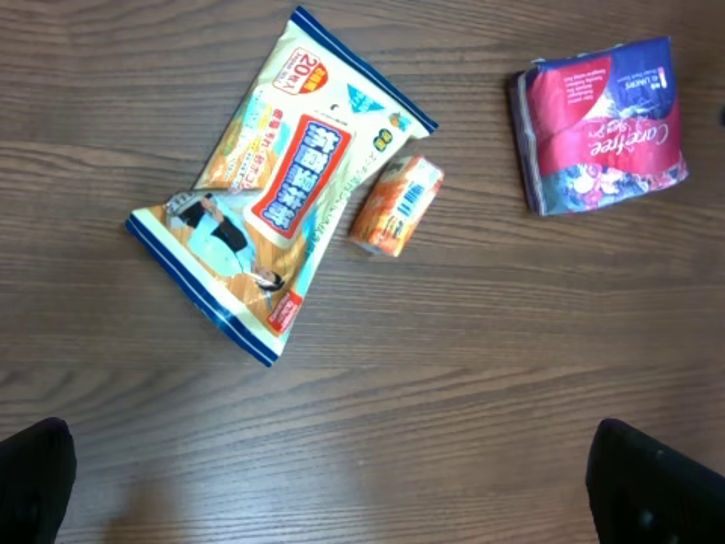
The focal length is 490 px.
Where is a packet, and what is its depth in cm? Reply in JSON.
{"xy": [408, 182], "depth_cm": 35.9}
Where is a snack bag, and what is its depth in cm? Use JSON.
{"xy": [237, 234], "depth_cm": 33.5}
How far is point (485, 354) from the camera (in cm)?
43.7
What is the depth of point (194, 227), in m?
0.322
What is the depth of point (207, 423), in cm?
38.3
